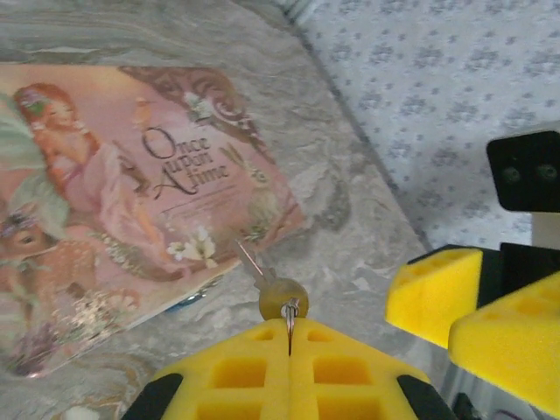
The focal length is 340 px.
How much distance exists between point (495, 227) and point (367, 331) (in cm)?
35.9

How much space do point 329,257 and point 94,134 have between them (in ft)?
1.070

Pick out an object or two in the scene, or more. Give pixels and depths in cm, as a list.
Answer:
- pink floral box (105,200): 21.6 cm

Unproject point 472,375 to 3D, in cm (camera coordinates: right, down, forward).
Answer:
(32.9, 28.8, 59.1)

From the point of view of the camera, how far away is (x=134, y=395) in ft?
0.849

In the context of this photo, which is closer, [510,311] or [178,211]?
[510,311]

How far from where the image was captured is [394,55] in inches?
25.36

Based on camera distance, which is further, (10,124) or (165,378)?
(10,124)

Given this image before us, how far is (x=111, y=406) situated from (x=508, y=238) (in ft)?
2.194

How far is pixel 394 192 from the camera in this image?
28.76 inches

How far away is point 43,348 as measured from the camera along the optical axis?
0.547 ft

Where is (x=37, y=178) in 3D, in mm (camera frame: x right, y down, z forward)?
(-142, -19, 195)

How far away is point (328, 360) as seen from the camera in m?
0.071

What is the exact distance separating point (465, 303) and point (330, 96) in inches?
21.74

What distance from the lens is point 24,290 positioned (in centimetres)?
17.1

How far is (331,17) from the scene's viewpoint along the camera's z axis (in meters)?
0.688

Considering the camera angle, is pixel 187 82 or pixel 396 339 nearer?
pixel 187 82

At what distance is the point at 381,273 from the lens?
535mm
